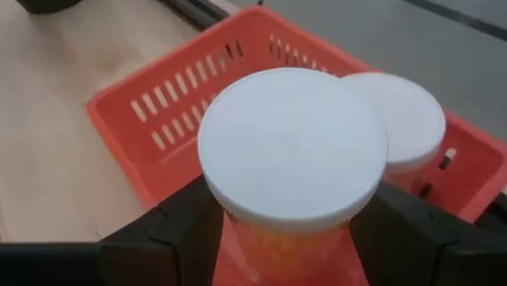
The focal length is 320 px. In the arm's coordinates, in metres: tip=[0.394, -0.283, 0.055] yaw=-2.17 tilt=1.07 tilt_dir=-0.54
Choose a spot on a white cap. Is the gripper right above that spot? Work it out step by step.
White cap: pixel (292, 145)
Spot straight below the gripper: (284, 177)
Offset right in the image ≈ 0.003 m
Offset up in the image ≈ -0.013 m (measured in the arm's xy plane; from this camera angle, the point appears above the landing spot)
Image right, in the arm's axes = (cos(yaw), sin(yaw)) = (cos(-2.17), sin(-2.17)) = (-0.564, -0.826)
Image up, in the arm's axes = (-sin(yaw), cos(yaw)) = (0.826, -0.564)
Move = offset right × image right + offset up × image up = 0.003 × (-0.564, -0.826) + (-0.013) × (0.826, -0.564) = (-0.012, 0.005) m
New position = tip + move = (0.394, -0.283) + (-0.012, 0.005) = (0.382, -0.278) m
Distance to move = √((-0.012)² + 0.005²) = 0.013 m
Lined up (within 0.02 m)? 0.013 < 0.02, so yes
